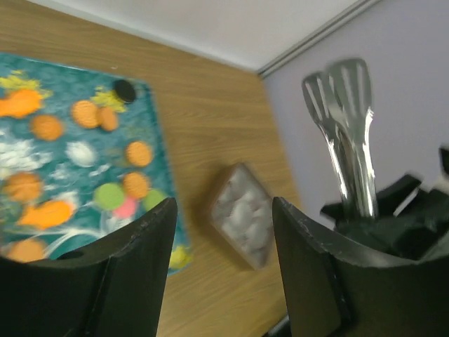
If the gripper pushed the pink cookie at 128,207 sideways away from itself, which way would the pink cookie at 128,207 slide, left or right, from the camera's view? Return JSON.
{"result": "left"}
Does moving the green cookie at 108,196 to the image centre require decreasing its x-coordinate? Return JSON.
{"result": "no"}
